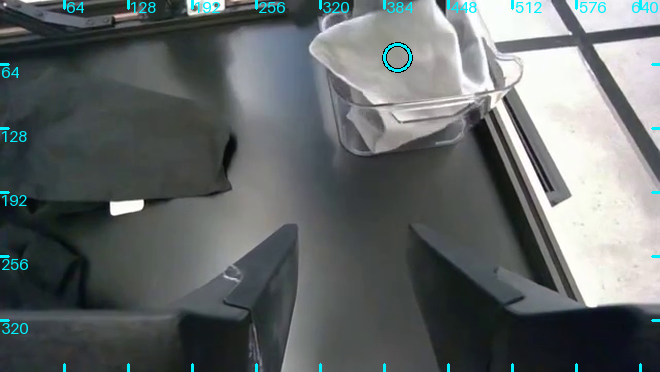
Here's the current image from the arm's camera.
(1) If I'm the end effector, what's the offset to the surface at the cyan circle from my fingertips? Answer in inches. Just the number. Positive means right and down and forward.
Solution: 1.9, -2.2, 8.3
